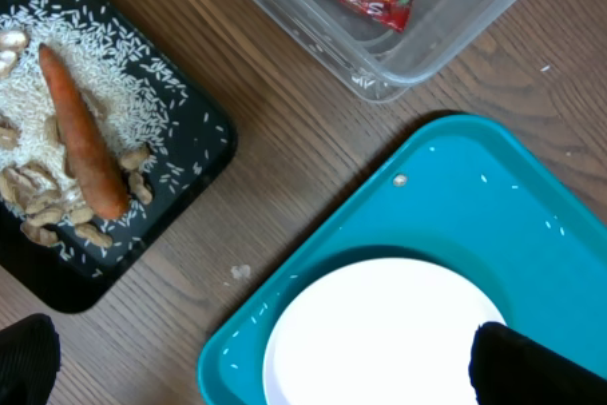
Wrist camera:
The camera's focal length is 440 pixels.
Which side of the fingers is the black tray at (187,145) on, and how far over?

left 2.2 in

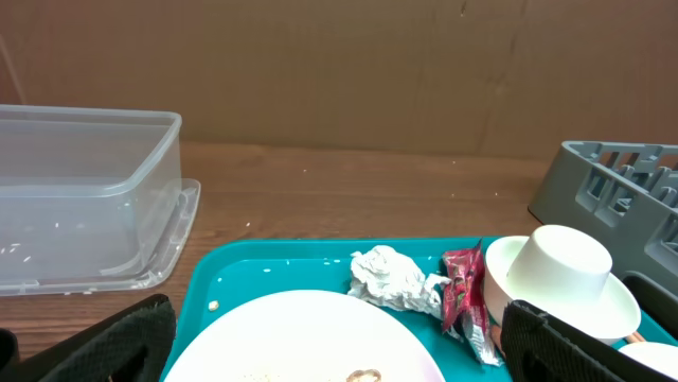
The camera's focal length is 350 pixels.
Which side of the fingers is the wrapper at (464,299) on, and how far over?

right 3.9 in

